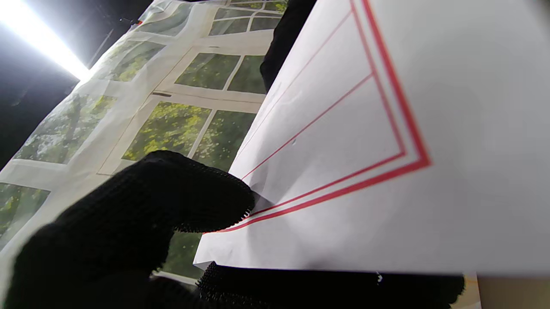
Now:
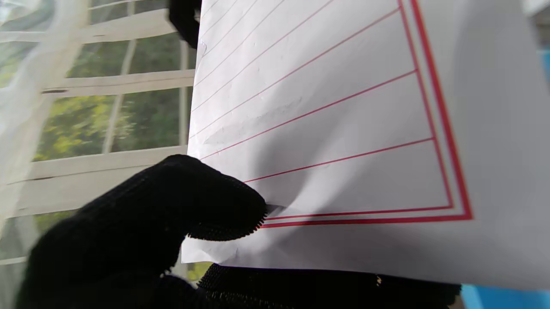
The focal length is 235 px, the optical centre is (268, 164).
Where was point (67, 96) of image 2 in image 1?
[170, 101]
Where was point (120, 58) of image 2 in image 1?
[226, 73]
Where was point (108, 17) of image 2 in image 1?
[227, 30]
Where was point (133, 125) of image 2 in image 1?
[215, 145]
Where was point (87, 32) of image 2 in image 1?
[205, 42]
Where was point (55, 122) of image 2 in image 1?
[152, 124]
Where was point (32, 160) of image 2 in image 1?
[122, 157]
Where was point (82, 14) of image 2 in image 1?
[207, 24]
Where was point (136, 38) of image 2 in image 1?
[245, 55]
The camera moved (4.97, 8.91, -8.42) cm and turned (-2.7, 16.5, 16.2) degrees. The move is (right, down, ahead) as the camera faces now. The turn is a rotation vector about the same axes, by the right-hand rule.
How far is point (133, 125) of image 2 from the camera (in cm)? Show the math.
Match in image 1: (215, 145)
Lens distortion: small
Corrected for the turn = (215, 145) rotated by (2.7, -16.5, -16.2) degrees = (132, 159)
Disparity in y = 159 - 125 = 34 px
Pixels from centre = 159 - 164 = -5 px
Depth = (focal length · move down - pixels from centre · move ahead) / disparity = (235 · 8.91 - (-5) · (-8.42)) / 34 = (2093.85 - 42.1) / 34 = 2051.75 / 34 = 60.3 cm
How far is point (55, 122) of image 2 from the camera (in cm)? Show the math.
Match in image 1: (152, 124)
Lens distortion: small
Corrected for the turn = (152, 124) rotated by (2.7, -16.5, -16.2) degrees = (39, 155)
Disparity in y = 155 - 122 = 33 px
Pixels from centre = 155 - 164 = -9 px
Depth = (focal length · move down - pixels from centre · move ahead) / disparity = (235 · 8.91 - (-9) · (-8.42)) / 33 = (2093.85 - 75.78) / 33 = 2018.07 / 33 = 61.2 cm
